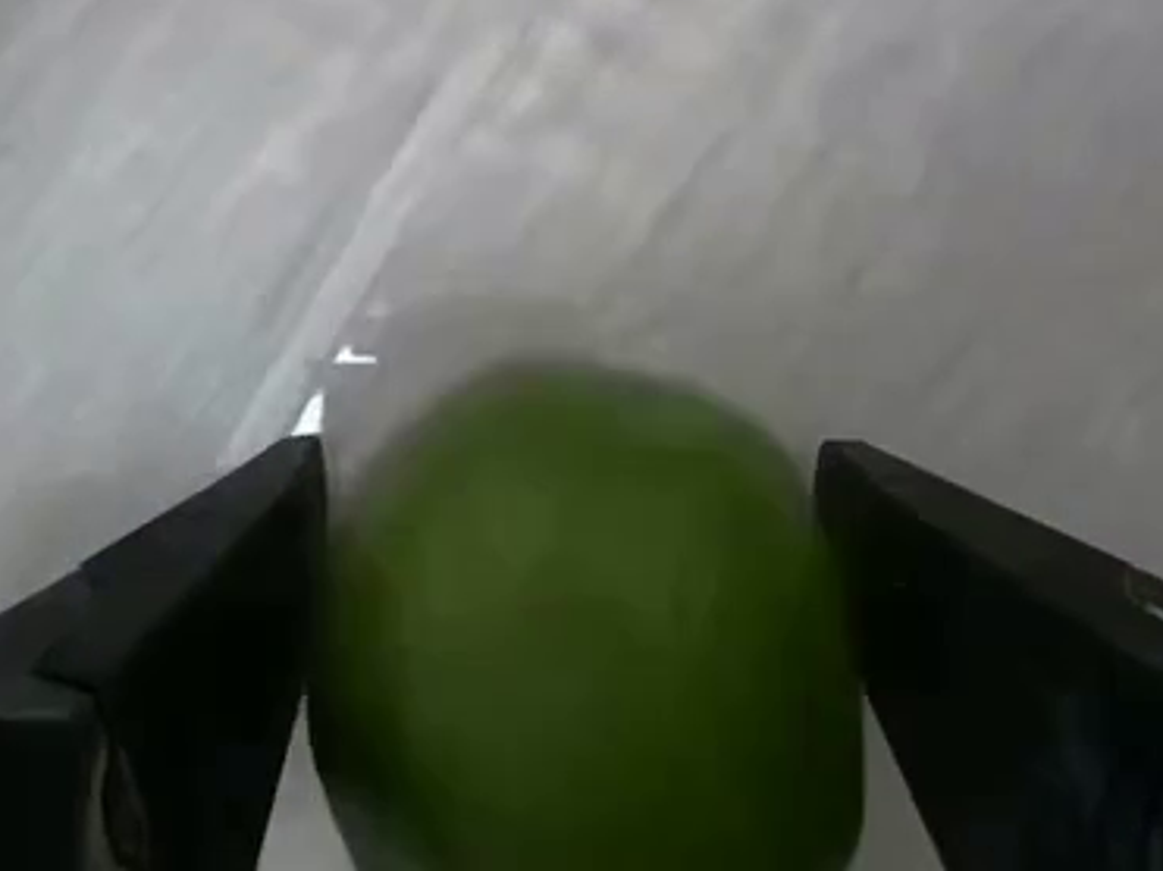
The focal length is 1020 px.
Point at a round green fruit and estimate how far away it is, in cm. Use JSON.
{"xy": [590, 606], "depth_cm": 8.2}
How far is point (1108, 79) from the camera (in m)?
0.115
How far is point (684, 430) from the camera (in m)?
0.094
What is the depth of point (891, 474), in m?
0.095
